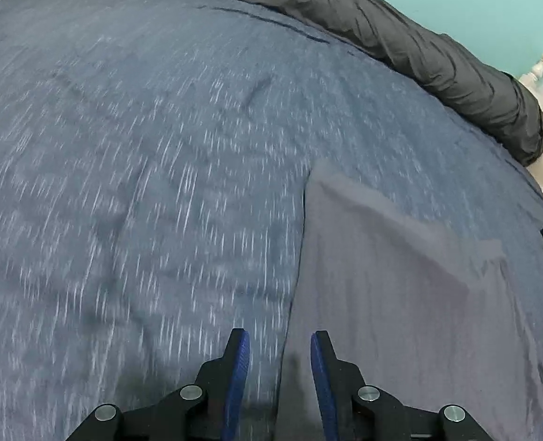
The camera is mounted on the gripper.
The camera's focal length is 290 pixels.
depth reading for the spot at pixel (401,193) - 298 mm
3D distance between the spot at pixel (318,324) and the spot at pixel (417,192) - 230 mm
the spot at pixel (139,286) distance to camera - 140 mm
